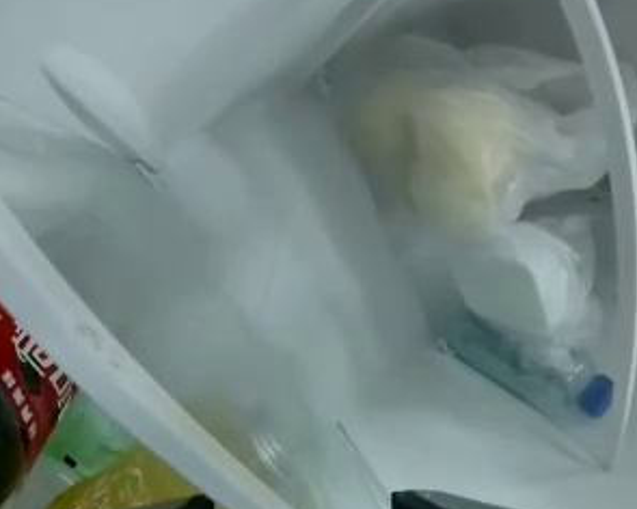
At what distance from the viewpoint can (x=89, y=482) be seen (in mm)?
134

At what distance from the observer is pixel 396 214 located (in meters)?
0.376

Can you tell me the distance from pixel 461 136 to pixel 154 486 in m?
0.294

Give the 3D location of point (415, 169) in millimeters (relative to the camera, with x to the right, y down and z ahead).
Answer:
(87, -79, 297)

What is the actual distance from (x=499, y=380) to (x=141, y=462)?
0.383m

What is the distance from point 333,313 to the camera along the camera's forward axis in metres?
0.402

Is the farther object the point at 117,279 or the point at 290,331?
the point at 290,331

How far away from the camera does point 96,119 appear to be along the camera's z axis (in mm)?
138

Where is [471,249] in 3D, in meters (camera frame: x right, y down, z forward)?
(0.136, -0.009, 0.283)

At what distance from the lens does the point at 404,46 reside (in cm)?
30.4

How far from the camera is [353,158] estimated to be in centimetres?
38.4

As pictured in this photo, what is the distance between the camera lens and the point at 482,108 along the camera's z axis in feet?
0.742

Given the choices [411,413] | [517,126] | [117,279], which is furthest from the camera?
[411,413]

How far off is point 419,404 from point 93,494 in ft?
1.245

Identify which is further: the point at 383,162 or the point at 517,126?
the point at 383,162

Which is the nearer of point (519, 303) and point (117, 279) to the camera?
point (519, 303)

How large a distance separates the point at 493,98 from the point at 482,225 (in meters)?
0.098

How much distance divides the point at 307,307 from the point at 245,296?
0.253 feet

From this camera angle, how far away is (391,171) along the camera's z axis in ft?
1.099

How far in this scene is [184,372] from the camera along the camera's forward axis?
0.333 meters

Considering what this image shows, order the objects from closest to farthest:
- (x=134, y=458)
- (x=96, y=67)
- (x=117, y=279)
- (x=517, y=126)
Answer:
(x=96, y=67)
(x=134, y=458)
(x=517, y=126)
(x=117, y=279)

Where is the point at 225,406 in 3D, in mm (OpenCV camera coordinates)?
(-110, 175, 343)

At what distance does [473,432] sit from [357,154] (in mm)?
343
